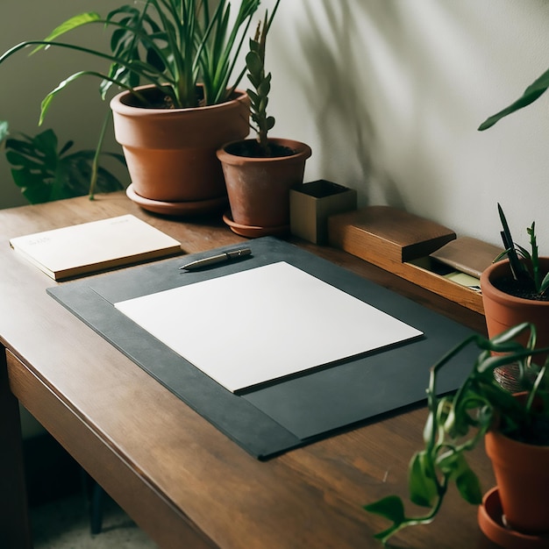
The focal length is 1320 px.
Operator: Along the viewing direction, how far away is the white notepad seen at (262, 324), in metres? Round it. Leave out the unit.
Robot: 1.89
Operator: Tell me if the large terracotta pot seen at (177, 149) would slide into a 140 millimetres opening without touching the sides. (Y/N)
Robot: N
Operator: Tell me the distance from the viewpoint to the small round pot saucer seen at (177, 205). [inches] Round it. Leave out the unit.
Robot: 92
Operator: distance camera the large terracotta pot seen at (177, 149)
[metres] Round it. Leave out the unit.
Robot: 2.30
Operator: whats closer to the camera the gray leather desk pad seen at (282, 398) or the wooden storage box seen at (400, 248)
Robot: gray leather desk pad
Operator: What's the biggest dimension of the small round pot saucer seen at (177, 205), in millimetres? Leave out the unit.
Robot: 173
